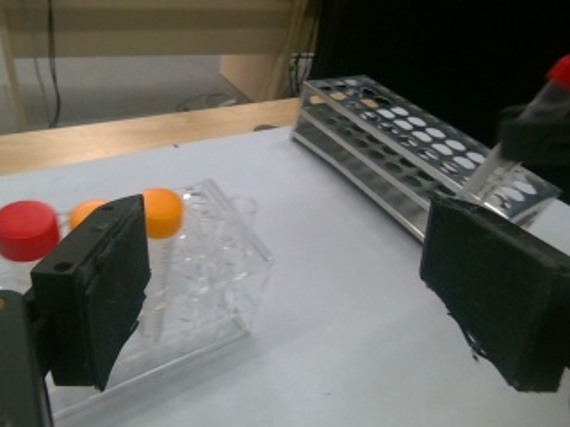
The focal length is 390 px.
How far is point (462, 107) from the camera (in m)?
1.094
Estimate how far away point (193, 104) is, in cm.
200.1
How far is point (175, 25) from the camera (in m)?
1.489
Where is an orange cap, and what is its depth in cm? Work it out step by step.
Pixel: (162, 201)
Edges: (162, 189), (162, 237)
Span in pixels = 237 - 189 = 48 px
Real span: about 2.0 cm
Depth = focal length * real span / span in pixels = 390 * 2.0 / 48 = 16.2 cm
